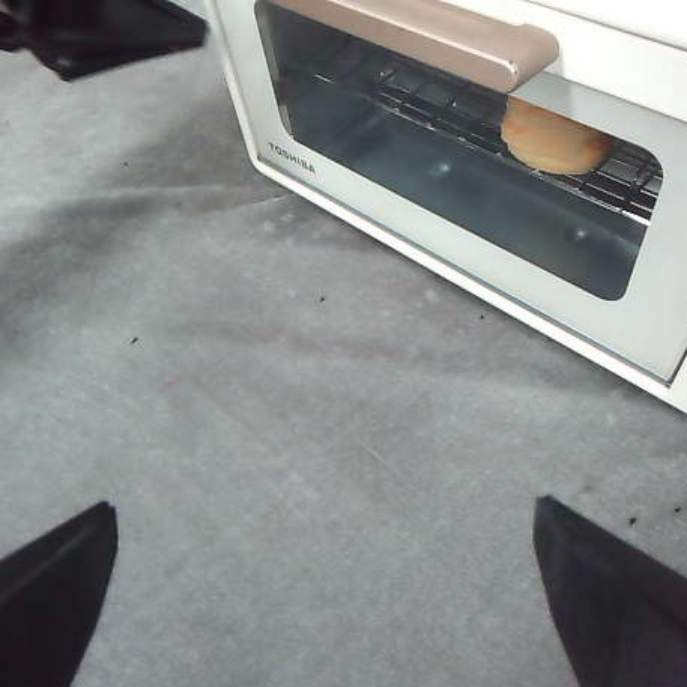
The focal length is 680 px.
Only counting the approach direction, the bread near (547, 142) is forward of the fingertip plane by 0.232 meters.
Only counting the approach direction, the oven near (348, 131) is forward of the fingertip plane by 0.401 meters.
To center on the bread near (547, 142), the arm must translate right.
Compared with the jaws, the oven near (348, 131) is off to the right.
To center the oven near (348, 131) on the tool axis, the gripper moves 0.016 meters right and 0.048 meters up.
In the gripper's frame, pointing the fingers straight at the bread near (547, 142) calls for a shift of 0.105 meters right and 0.051 meters up.
